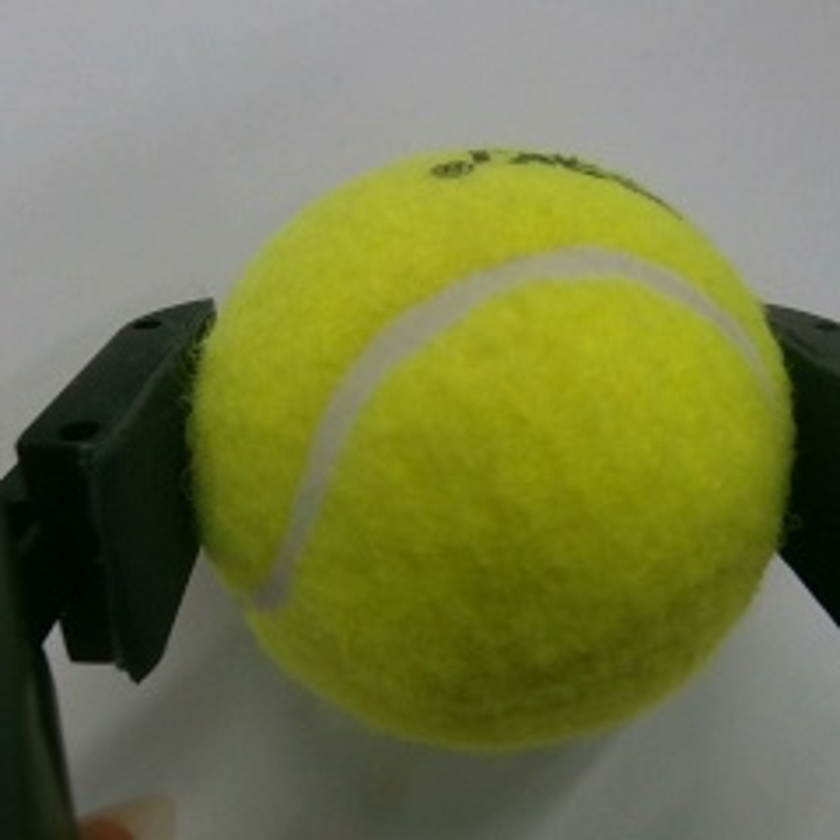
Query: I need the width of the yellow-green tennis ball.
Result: 2.5 inches
